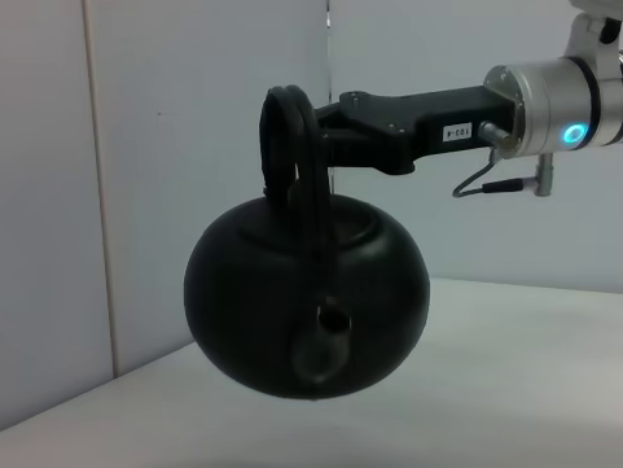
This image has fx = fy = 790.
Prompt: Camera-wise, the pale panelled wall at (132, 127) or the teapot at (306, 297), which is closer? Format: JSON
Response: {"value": "teapot"}

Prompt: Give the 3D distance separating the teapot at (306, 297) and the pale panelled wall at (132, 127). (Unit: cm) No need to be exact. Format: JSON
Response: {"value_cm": 34}

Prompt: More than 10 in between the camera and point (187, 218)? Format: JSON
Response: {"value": true}

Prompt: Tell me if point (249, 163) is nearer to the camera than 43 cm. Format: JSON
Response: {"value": false}

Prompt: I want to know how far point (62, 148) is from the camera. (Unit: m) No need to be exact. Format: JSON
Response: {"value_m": 0.58}

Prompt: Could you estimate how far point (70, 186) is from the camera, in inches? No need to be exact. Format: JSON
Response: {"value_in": 23}

